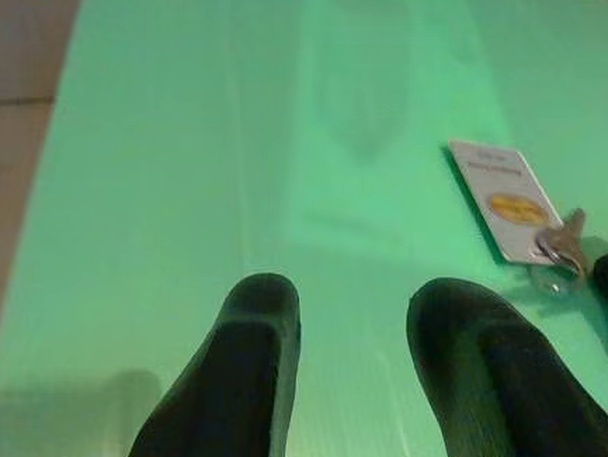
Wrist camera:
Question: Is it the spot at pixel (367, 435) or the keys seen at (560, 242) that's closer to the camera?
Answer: the spot at pixel (367, 435)

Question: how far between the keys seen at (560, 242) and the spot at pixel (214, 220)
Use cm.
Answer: ~16.4cm

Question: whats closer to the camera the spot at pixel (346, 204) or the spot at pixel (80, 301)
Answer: the spot at pixel (80, 301)

